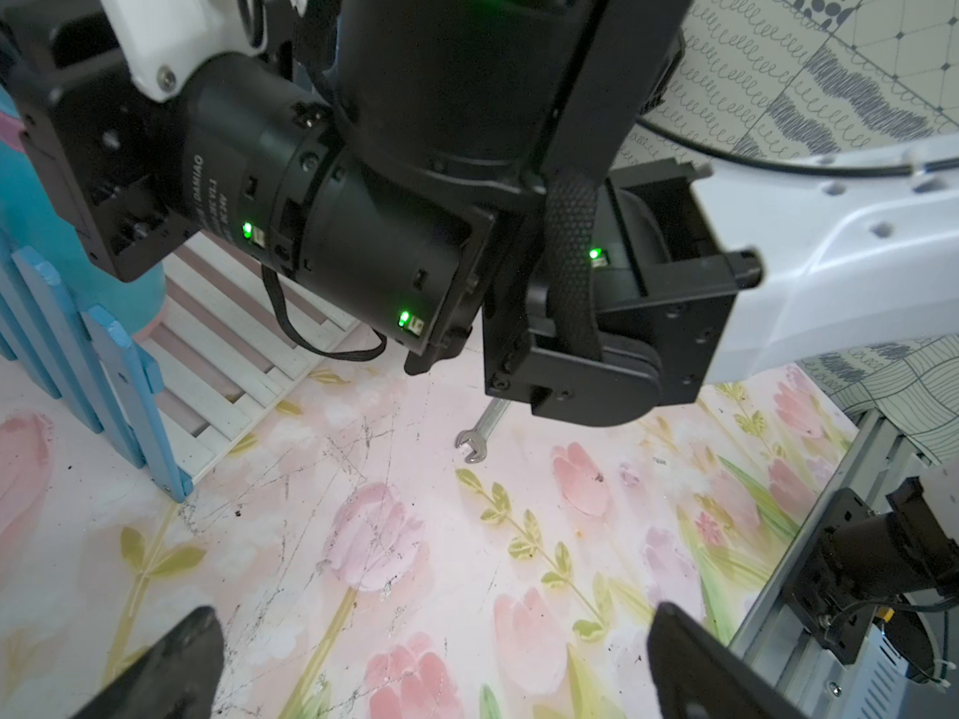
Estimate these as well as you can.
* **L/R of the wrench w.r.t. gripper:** right
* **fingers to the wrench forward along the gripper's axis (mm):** 260
